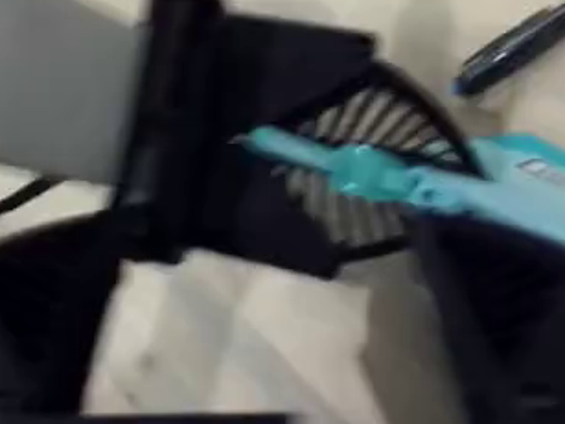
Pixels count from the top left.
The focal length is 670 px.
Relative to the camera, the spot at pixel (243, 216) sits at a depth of 22.7 cm.
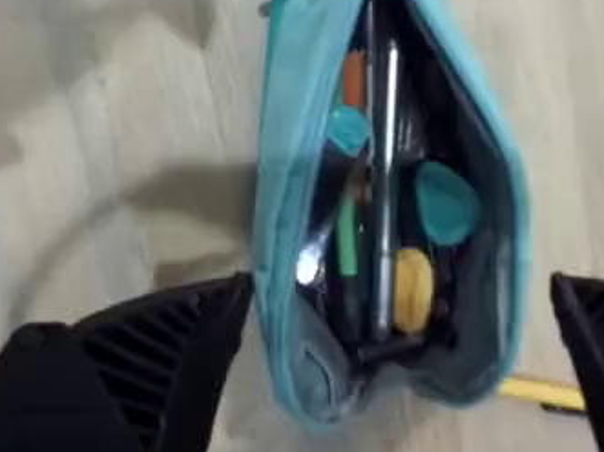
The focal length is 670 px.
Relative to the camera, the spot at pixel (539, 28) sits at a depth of 33.6 cm.
